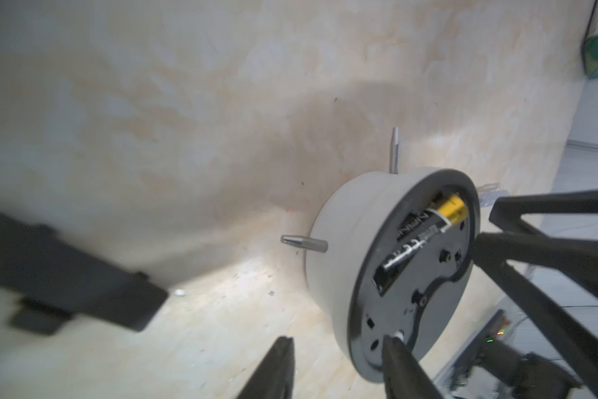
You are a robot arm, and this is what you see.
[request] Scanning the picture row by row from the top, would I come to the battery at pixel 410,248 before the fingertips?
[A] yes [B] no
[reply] A
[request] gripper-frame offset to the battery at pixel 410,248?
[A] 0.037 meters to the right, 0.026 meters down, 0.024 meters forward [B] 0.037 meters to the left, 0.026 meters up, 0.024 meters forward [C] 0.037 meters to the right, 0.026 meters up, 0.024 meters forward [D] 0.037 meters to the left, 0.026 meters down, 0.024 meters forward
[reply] C
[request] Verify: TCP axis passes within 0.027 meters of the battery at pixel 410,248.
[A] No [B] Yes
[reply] A
